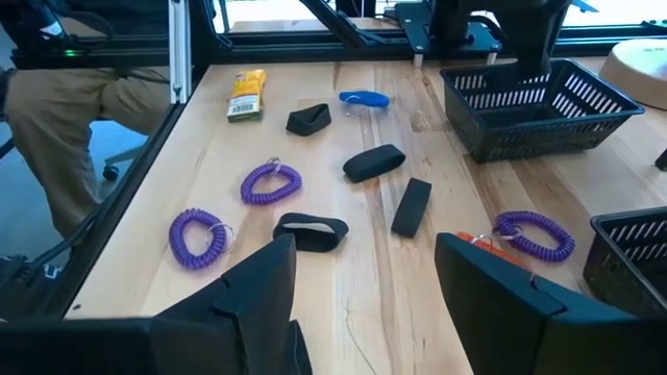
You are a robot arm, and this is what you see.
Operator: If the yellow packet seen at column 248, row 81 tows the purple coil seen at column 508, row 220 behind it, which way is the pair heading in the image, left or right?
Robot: left
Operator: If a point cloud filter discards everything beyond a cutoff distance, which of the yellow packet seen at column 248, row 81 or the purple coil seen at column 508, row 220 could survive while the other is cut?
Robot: the purple coil
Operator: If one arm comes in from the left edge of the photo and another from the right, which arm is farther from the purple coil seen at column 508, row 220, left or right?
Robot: left
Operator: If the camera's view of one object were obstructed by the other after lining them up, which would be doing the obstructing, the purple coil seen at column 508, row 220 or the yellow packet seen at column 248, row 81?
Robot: the purple coil
